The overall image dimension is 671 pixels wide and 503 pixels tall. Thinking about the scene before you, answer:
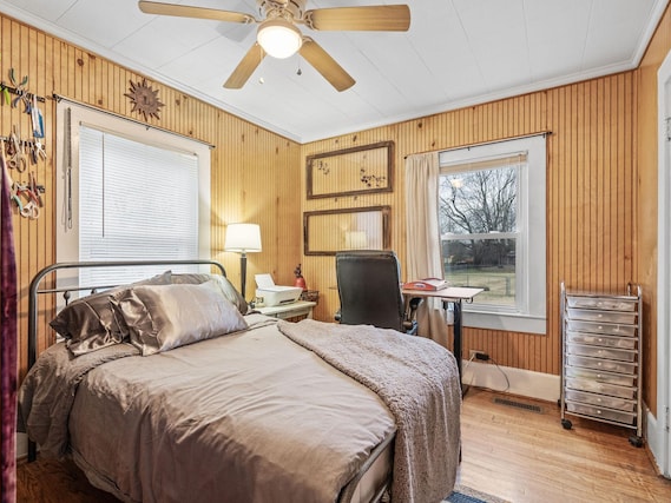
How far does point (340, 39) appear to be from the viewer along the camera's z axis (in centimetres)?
238

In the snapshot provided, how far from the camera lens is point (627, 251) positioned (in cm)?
280

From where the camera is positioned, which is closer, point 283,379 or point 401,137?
point 283,379

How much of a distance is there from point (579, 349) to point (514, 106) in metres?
2.09

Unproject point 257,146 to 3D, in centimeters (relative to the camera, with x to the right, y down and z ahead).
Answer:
(-85, -114, 383)

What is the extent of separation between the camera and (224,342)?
6.69 feet

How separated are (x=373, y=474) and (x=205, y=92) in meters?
3.18

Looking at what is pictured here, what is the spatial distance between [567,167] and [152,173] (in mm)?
3417

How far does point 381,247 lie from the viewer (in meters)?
3.92

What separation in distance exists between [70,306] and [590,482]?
302 cm

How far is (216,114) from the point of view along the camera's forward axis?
3.34 meters

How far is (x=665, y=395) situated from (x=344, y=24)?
2.67 m

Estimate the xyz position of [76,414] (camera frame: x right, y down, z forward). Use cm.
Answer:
(-116, 73, 154)

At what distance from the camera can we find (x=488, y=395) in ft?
10.4

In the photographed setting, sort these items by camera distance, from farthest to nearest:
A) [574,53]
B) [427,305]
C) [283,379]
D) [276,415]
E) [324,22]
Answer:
1. [427,305]
2. [574,53]
3. [324,22]
4. [283,379]
5. [276,415]

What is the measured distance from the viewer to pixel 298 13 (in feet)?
6.09

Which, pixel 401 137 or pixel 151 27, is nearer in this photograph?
pixel 151 27

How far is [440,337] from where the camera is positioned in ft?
10.9

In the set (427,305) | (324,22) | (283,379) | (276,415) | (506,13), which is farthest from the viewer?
(427,305)

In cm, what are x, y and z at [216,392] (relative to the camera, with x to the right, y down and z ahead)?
(-44, 52, 130)

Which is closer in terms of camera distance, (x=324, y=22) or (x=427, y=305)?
(x=324, y=22)

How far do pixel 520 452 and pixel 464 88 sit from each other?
2829 millimetres

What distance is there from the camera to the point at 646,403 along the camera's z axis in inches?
95.7
